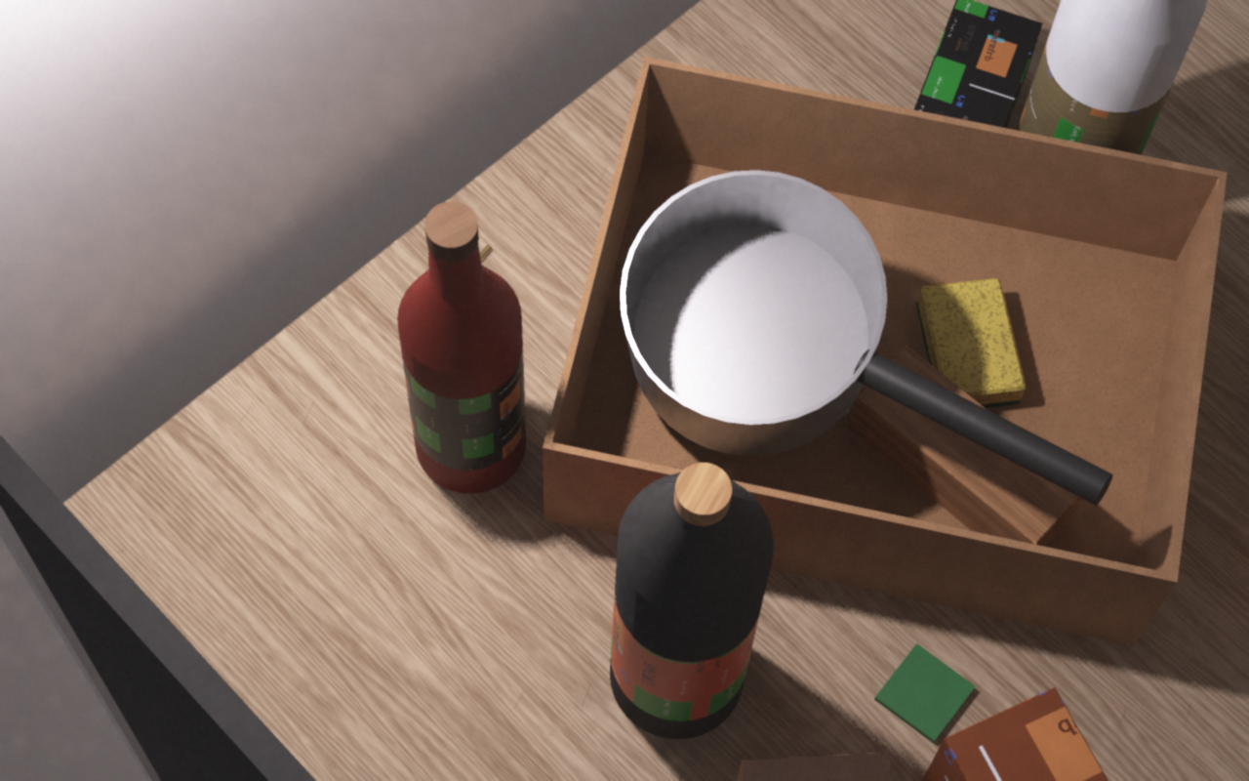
Less than 3 m from the camera: is that where the tile located at (x=924, y=693) is? Reply YES or NO.
YES.
Along the viewing direction, how far away is the pot located at (x=785, y=327)? Tell me briefly.
Close to 1.53 m.
Which is the more distant of the bottle located at (x=687, y=600) and the block located at (x=960, y=466)? Answer in a sentence.
The more distant is the block.
Could you estimate how far pixel (x=1058, y=296) is from the camera? Tell me briefly.
1.61 m or so.
How far is pixel (x=774, y=432) from where the picture was taken? Answer in a sentence.
That's 1.45 m.
